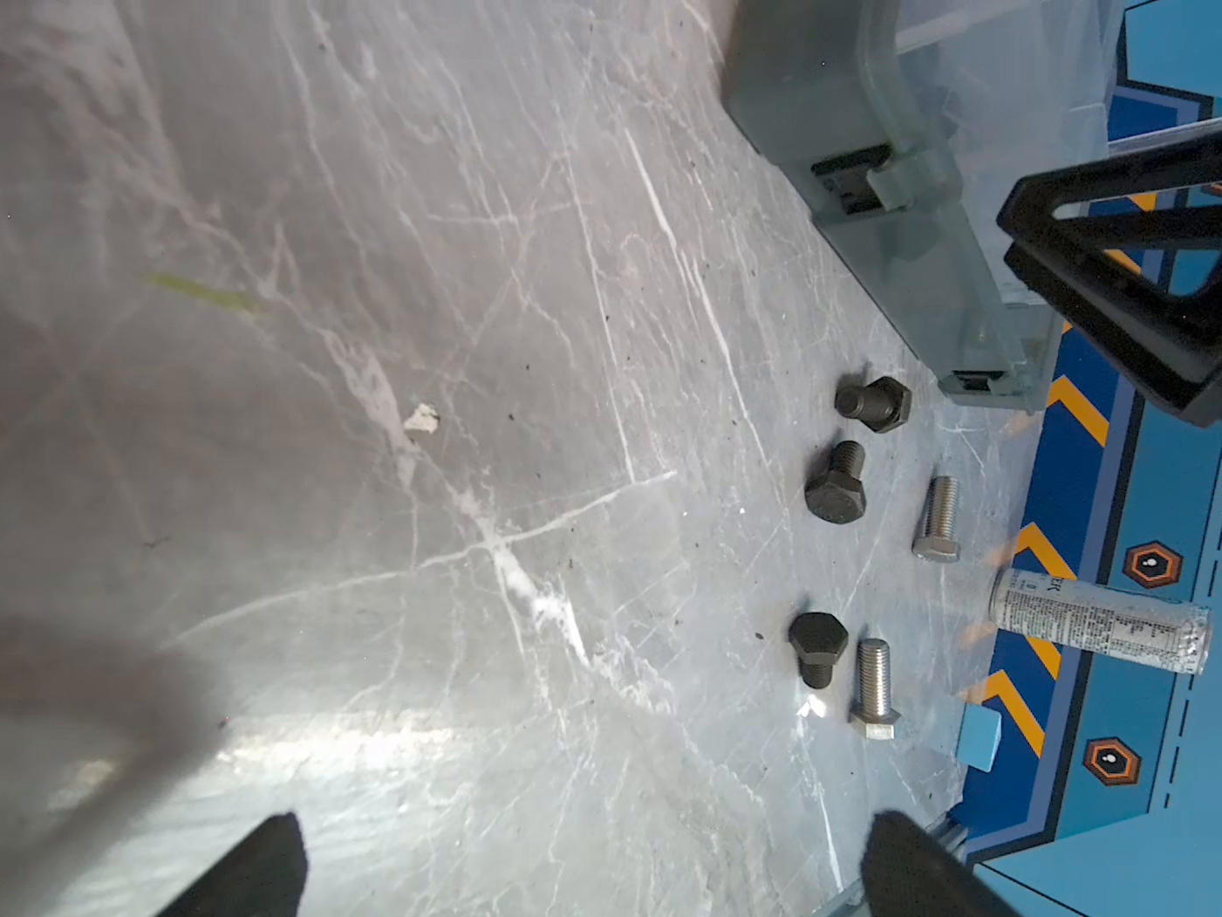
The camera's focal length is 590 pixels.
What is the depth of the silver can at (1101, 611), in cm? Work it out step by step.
True size ≈ 5.4 cm
Opposite edges: (1094, 651), (1107, 587)
Size in the image = √((1107 - 1094)² + (651 - 587)²) = 65 px
Depth = focal length × true size / size in the image = 590 × 5.4 / 65 = 49.0 cm
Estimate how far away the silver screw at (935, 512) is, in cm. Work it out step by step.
True size ≈ 5.2 cm
Opposite edges: (935, 476), (935, 561)
Size in the image = 561 - 476 = 85 px
Depth = focal length × true size / size in the image = 590 × 5.2 / 85 = 36.1 cm
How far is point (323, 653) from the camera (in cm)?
11.8
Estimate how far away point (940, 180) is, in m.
0.181
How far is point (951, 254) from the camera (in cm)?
21.0
